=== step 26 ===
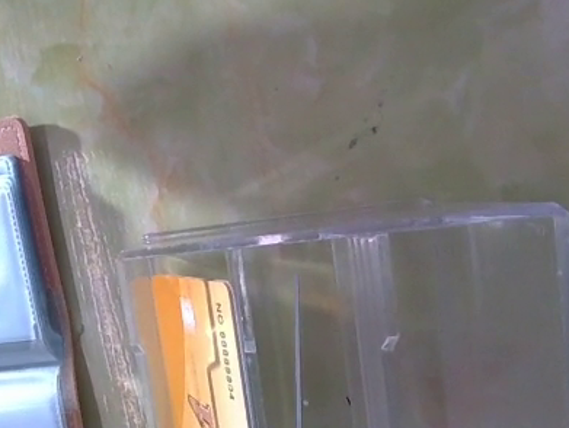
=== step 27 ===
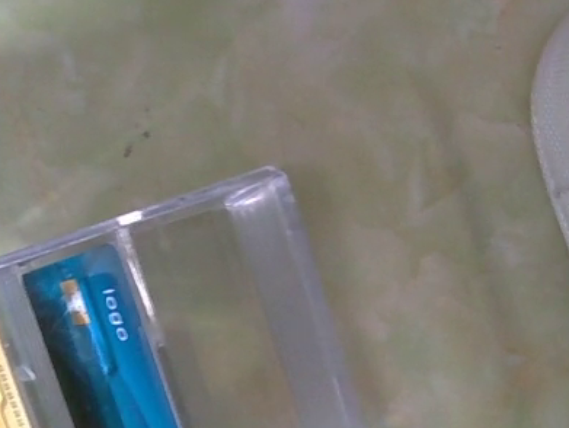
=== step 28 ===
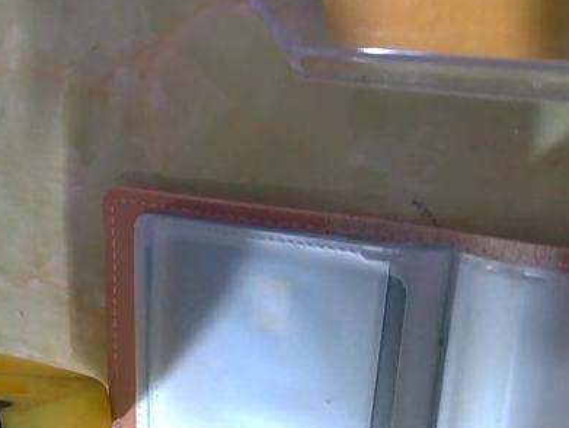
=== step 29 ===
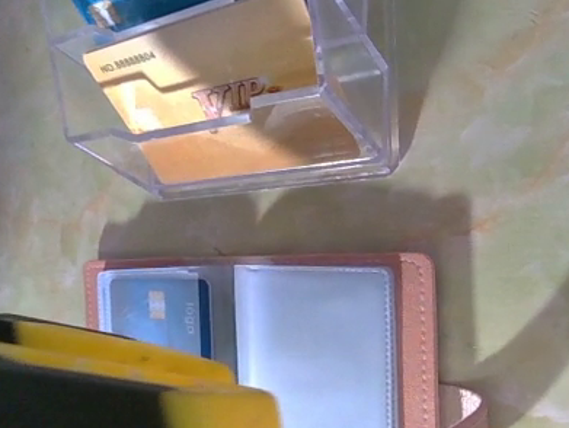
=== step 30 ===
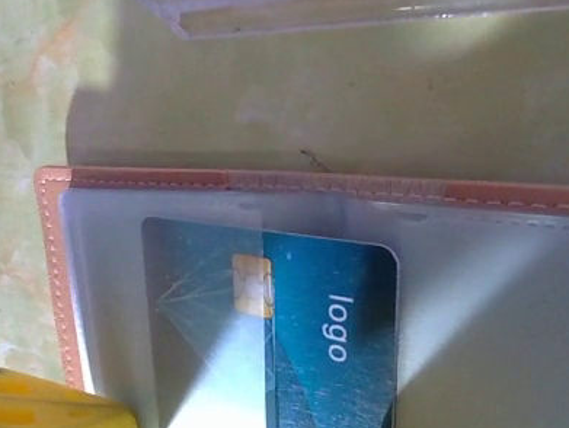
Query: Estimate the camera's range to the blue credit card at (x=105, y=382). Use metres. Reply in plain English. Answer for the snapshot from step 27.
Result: Approximately 0.13 m.
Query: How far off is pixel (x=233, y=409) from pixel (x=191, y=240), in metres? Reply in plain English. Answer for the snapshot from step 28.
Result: Looks like 0.04 m.
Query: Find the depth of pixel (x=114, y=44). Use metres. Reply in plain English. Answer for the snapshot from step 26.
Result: I'd say 0.19 m.
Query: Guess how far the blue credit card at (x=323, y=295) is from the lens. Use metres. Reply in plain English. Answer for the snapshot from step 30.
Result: The camera is 0.09 m from the blue credit card at (x=323, y=295).
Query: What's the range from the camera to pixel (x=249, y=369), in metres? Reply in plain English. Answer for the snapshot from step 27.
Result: 0.17 m, roughly.
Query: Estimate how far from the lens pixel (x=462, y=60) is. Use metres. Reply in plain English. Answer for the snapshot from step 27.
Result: Around 0.17 m.
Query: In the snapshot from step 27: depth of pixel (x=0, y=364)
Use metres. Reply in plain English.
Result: The camera is 0.13 m from pixel (x=0, y=364).
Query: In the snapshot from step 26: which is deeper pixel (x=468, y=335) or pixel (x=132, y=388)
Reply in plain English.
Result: I think pixel (x=132, y=388).
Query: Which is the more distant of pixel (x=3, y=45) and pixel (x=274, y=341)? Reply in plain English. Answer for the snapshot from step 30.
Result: Pixel (x=3, y=45) sits farther back.
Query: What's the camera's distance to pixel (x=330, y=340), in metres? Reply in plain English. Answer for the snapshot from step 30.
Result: Estimated at 0.09 m.
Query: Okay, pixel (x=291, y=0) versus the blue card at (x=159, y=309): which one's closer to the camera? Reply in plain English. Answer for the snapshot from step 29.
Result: Pixel (x=291, y=0) is nearer the lens.
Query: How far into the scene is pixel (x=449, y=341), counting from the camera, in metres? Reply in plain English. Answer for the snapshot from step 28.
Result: Depth: 0.10 m.
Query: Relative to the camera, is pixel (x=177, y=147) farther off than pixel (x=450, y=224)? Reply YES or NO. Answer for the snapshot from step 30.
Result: YES.
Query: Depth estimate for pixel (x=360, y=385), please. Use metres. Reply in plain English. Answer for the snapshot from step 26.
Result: I'd estimate 0.17 m.
